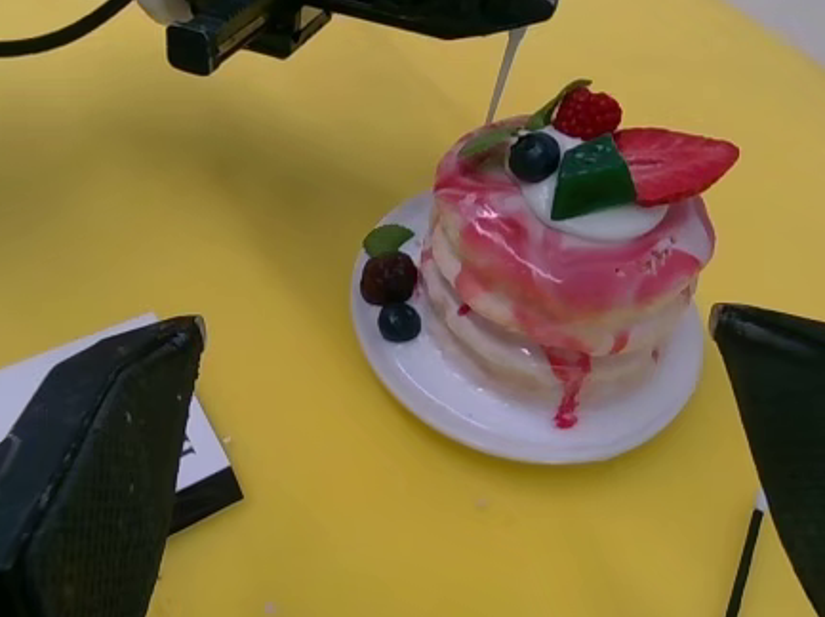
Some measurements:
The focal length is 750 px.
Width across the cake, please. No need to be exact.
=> Close to 82 millimetres.
